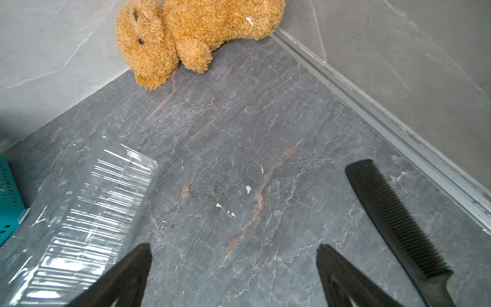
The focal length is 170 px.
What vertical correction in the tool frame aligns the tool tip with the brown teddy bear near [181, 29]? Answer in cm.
Move the gripper 13.6 cm up.
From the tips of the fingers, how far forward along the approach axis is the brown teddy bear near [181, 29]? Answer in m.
Estimated 0.304 m.
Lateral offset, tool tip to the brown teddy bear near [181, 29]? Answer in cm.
That's 10.1 cm to the left.
